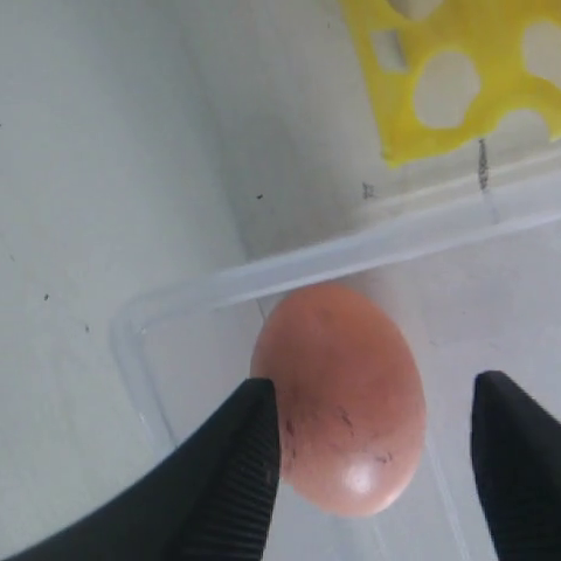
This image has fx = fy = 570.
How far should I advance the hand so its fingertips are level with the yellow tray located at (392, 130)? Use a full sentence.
Only counting the approach direction, the yellow tray located at (392, 130) is forward of the fingertip plane by 0.039 metres.
